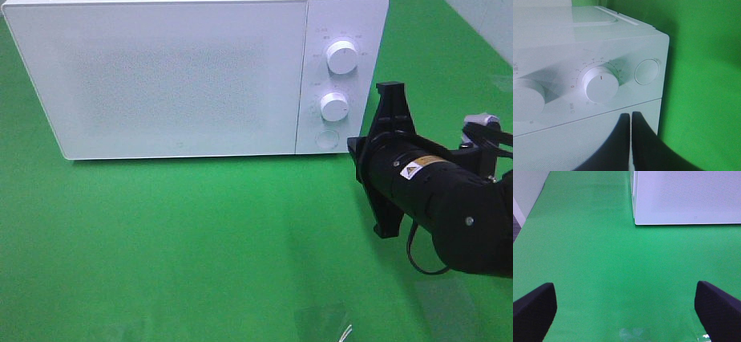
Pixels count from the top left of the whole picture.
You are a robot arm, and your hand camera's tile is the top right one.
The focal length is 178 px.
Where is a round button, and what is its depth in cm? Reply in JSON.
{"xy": [646, 71], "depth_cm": 21.4}
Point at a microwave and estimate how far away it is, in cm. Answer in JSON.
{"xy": [584, 31], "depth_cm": 20.7}
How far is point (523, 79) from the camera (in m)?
0.158
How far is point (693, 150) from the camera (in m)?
0.216
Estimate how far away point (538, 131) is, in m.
0.200
